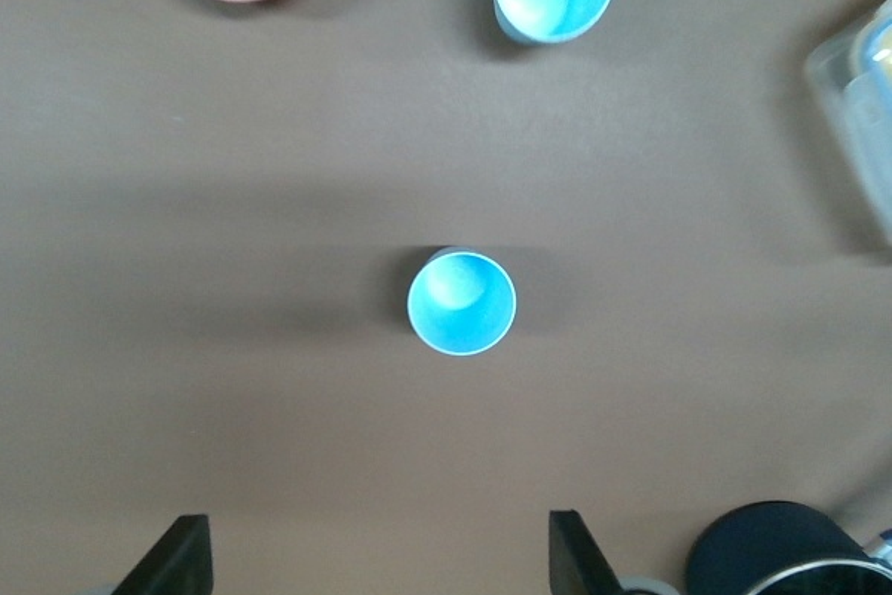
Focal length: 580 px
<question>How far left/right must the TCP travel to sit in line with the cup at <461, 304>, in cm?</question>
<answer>Looks like 4.9 cm right.</answer>
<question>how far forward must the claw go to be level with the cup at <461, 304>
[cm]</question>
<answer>32.6 cm or so.</answer>
